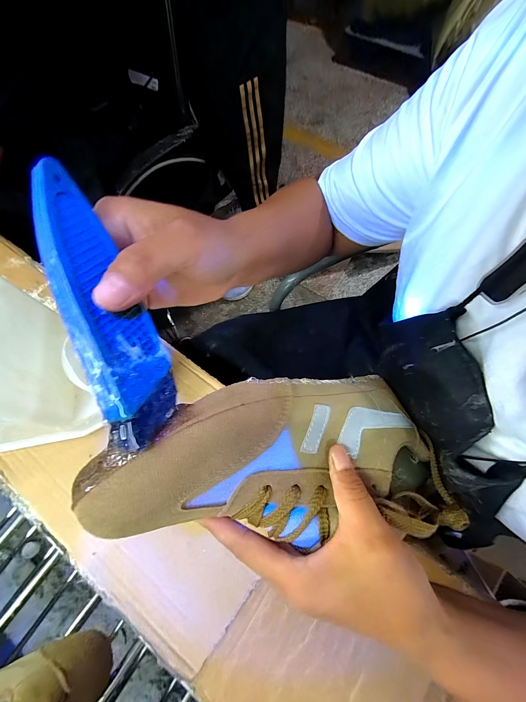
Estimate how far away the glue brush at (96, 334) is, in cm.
13.1
